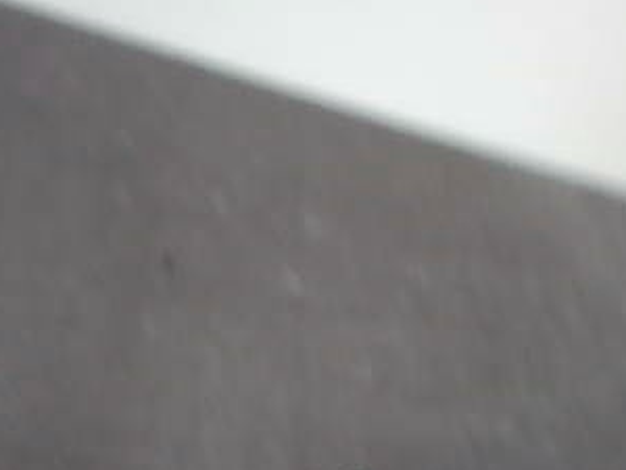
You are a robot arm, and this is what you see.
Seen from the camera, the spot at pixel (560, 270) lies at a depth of 69.4 centimeters.
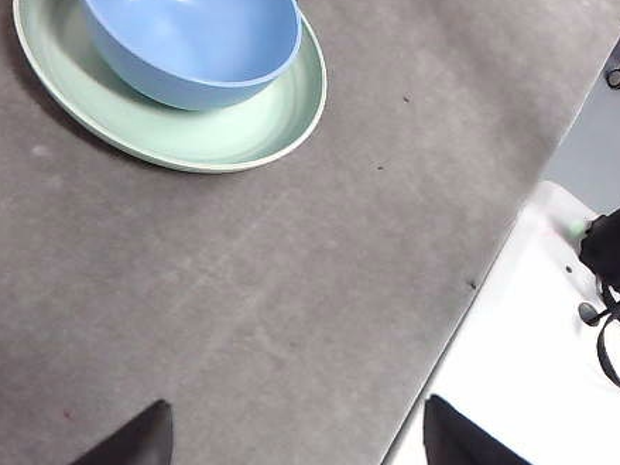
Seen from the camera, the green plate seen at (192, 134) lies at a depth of 41.0 centimeters.
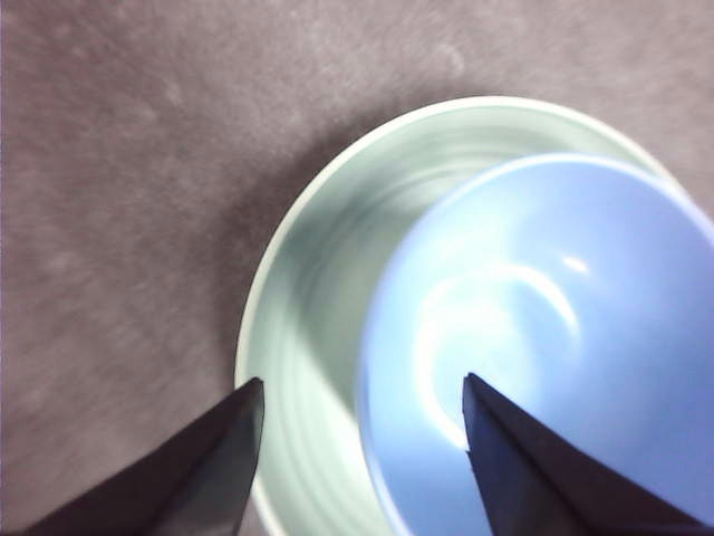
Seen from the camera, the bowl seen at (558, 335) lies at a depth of 20.8 centimeters.
